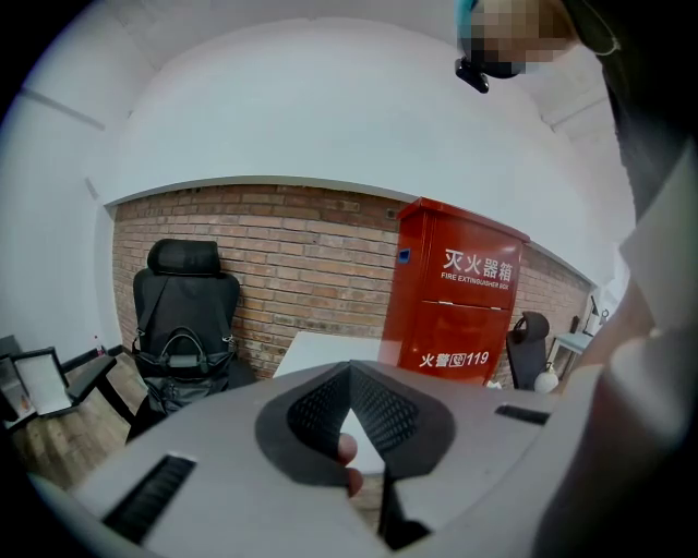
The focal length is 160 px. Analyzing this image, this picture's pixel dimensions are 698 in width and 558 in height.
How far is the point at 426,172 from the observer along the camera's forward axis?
1.926 feet

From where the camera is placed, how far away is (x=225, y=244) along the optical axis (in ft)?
2.39

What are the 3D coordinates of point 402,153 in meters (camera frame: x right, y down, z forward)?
(0.229, -0.529, 0.569)

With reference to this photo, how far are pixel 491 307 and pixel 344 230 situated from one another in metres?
0.64

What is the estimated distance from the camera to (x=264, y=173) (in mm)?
561

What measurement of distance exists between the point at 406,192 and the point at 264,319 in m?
0.88

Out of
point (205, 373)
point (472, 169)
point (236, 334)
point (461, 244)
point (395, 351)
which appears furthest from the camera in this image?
point (236, 334)

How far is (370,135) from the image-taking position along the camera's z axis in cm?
54.9

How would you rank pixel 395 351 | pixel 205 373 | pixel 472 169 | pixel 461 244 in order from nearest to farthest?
pixel 461 244 < pixel 395 351 < pixel 205 373 < pixel 472 169

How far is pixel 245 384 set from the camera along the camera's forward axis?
0.41 metres

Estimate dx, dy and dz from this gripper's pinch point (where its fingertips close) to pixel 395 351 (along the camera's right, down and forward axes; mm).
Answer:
(111, 127, 278)

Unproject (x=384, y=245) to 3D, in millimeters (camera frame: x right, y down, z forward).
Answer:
(174, -164, 769)

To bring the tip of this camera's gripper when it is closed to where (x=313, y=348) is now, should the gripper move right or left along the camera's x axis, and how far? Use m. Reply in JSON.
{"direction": "left", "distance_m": 0.152}

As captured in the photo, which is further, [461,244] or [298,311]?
[298,311]

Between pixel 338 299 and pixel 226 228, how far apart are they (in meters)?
0.69

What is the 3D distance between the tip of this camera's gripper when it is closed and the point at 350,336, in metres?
0.74

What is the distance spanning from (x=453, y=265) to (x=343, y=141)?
2.052 ft

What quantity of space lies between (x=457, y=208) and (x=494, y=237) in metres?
0.13

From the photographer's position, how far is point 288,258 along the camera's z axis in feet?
2.47

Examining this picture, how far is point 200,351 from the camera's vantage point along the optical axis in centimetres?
52.5

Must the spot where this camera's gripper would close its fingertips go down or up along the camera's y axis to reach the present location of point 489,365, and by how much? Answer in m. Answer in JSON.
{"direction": "down", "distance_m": 0.199}

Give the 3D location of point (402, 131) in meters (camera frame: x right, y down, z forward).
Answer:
(0.237, -0.643, 0.550)

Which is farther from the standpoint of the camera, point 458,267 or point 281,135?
point 281,135

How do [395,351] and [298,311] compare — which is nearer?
[395,351]

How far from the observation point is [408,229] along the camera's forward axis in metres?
0.41

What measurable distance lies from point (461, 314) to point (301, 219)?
727 millimetres

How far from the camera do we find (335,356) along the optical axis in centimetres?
61.9
